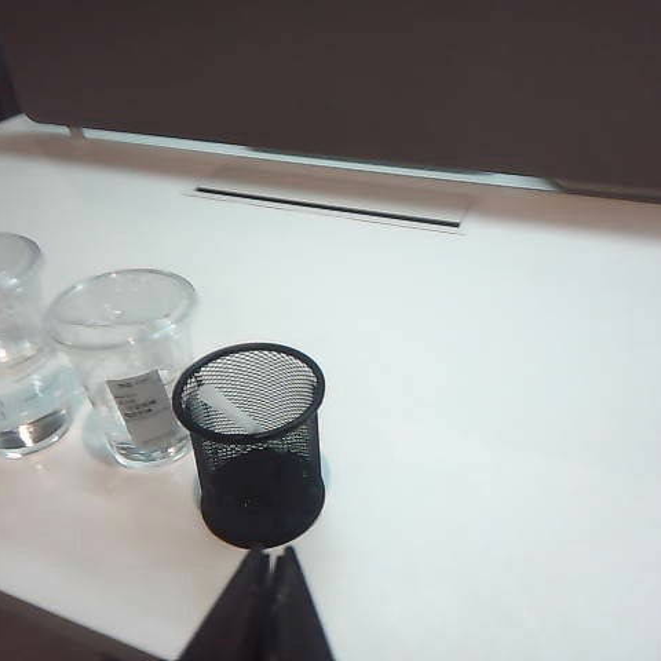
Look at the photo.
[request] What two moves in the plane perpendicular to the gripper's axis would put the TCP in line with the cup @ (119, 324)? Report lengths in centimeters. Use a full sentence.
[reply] The sideways and vertical offset from the gripper's axis to the cup @ (119, 324) is 12.9 centimeters left and 11.9 centimeters down.
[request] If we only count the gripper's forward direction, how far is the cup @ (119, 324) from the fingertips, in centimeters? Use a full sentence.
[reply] Counting only the direction the gripper points, the cup @ (119, 324) is ahead of the jaw tips by 26.7 centimeters.
